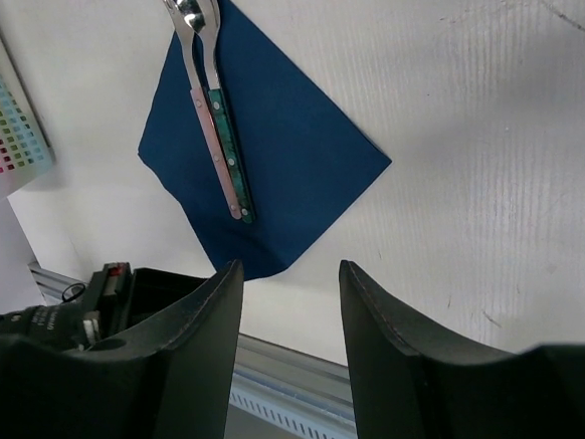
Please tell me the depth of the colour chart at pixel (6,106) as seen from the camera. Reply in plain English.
18.8 in or so.
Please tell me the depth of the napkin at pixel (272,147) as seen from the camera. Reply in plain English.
12.0 in or so.
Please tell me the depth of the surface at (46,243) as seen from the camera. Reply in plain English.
27.8 in or so.
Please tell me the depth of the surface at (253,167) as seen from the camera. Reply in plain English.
12.8 in or so.
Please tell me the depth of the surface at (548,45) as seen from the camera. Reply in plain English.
7.2 in or so.
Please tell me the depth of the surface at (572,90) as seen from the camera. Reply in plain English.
7.3 in or so.
